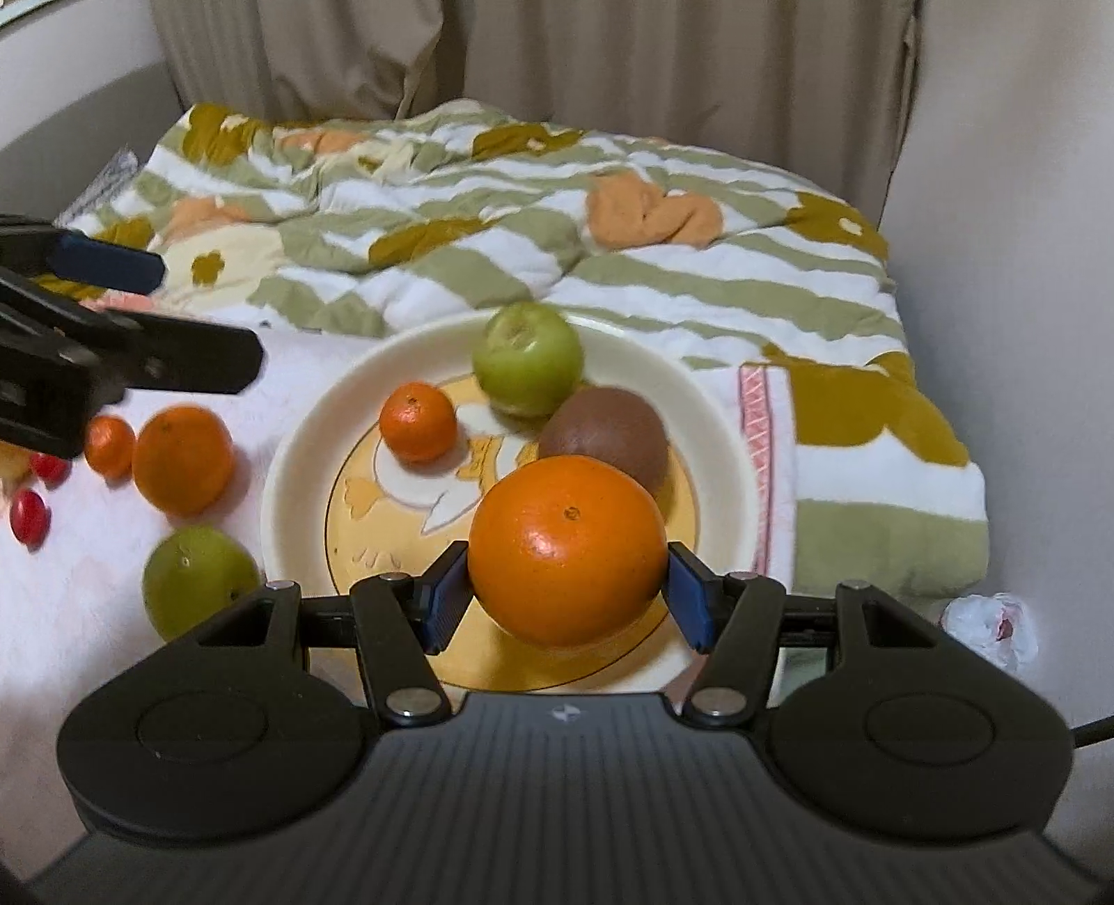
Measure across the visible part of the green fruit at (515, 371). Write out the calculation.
Physical span ≈ 4.8 cm
Edge pixels: (489, 398), (565, 322)
Span in the image = √((565 - 489)² + (398 - 322)²) = 107 px
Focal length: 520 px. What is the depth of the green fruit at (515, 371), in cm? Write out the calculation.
Depth = focal length × physical span / span in the image = 520 × 4.8 / 107 = 23.3 cm
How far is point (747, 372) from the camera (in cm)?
29.9
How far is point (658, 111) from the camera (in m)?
1.085
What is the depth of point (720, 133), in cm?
109.3
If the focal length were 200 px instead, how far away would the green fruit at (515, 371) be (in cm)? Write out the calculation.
Depth = focal length × physical span / span in the image = 200 × 4.8 / 107 = 9.0 cm
